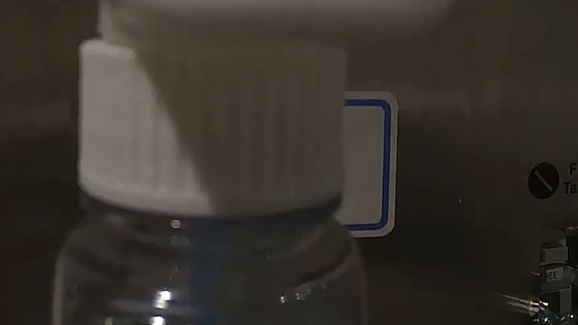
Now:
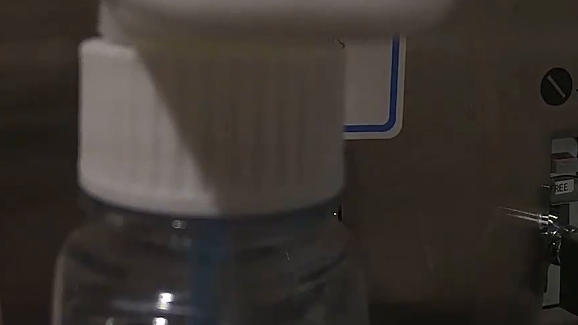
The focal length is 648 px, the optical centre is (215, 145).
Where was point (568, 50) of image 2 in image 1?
[555, 144]
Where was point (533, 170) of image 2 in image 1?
[523, 260]
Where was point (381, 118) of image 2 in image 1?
[374, 215]
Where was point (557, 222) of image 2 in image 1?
[548, 309]
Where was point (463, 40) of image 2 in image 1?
[451, 140]
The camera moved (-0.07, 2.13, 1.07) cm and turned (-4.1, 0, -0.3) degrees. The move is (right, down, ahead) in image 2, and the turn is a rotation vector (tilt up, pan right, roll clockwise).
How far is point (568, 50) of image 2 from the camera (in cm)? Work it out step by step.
In image 1: (555, 144)
Lens distortion: too large to triangulate
Estimated depth: about 26.6 cm
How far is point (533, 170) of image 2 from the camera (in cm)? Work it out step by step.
In image 1: (523, 260)
Lens distortion: too large to triangulate
Estimated depth: about 27.2 cm
